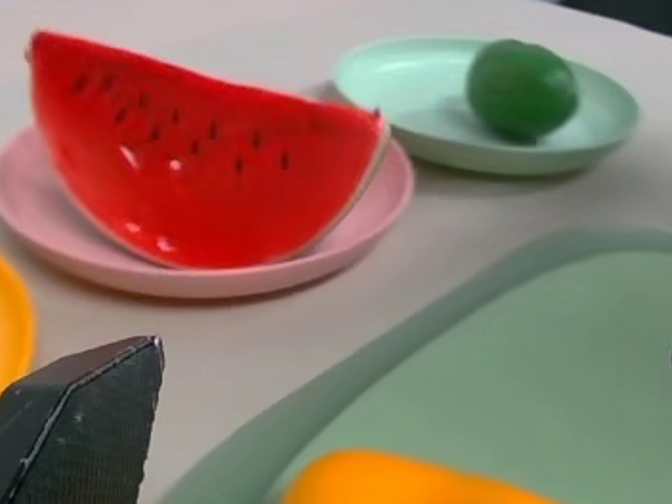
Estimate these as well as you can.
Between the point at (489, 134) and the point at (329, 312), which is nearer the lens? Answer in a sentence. Between the point at (329, 312) and the point at (489, 134), the lens is nearest to the point at (329, 312).
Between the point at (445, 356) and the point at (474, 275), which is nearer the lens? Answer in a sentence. Between the point at (474, 275) and the point at (445, 356), the lens is nearest to the point at (445, 356).
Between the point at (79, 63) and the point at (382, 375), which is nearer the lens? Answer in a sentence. Between the point at (382, 375) and the point at (79, 63), the lens is nearest to the point at (382, 375).
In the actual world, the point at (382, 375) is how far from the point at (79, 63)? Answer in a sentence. In the real scene, the point at (382, 375) and the point at (79, 63) are separated by 178 millimetres, point to point.
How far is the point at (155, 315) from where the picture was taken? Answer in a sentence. The distance from the camera to the point at (155, 315) is 291 millimetres.
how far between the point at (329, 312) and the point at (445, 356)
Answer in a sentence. The distance of the point at (329, 312) from the point at (445, 356) is about 52 millimetres.
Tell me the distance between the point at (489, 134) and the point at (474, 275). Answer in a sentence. Between the point at (489, 134) and the point at (474, 275), the distance is 156 millimetres.
